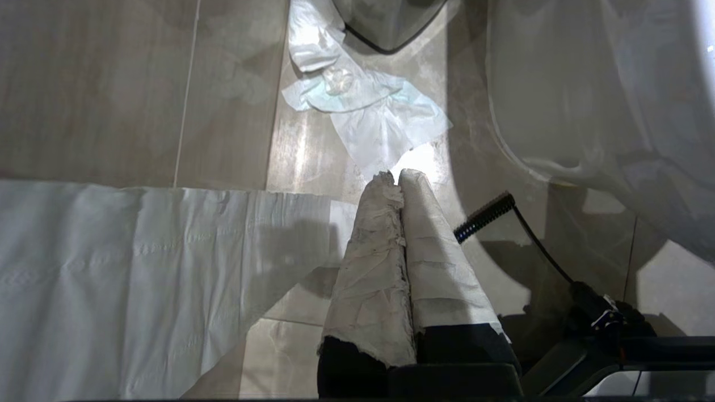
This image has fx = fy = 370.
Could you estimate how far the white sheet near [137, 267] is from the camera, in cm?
13.5
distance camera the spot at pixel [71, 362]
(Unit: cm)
10.8
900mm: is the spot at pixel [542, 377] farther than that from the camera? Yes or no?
no
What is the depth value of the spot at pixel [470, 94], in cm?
61.0
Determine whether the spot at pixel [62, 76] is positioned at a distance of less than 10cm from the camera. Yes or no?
no
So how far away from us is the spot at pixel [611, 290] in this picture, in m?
0.597
